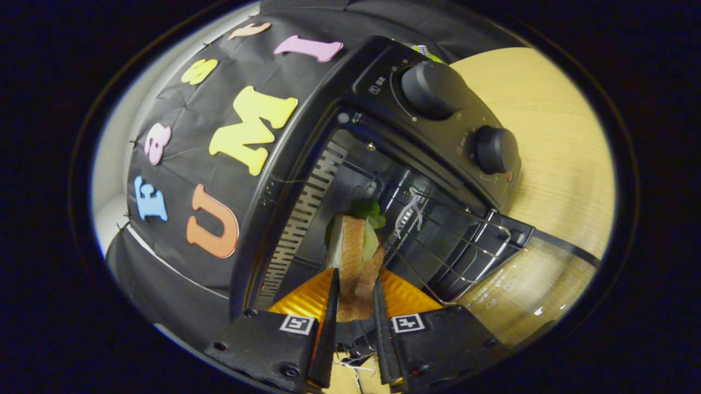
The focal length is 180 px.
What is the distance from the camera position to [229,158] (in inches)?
20.99

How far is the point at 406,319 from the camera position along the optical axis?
0.065m

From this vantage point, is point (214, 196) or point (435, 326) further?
point (214, 196)

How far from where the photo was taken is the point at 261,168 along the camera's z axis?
546 mm

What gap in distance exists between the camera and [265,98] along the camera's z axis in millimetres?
494

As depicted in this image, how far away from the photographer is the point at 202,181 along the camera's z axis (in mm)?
532

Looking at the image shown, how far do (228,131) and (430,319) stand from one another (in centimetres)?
79.8

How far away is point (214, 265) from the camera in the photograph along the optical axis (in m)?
0.577

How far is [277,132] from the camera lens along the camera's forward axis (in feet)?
1.720

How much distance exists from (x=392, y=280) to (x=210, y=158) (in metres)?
0.786

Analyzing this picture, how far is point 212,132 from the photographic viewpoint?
50.2 centimetres

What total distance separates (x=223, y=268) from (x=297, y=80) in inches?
36.53

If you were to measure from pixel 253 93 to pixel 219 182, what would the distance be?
0.428m

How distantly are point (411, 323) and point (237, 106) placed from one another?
83.3 centimetres

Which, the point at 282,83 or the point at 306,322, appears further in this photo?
the point at 282,83

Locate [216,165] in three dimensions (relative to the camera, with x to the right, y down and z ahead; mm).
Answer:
(-547, -175, 531)

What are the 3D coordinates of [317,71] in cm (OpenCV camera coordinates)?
(-13.6, -54.9, 46.2)

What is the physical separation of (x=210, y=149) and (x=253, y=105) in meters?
0.269

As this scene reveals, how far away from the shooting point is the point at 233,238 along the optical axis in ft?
1.886

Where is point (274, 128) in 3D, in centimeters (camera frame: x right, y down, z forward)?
(-27.8, -30.0, 52.0)
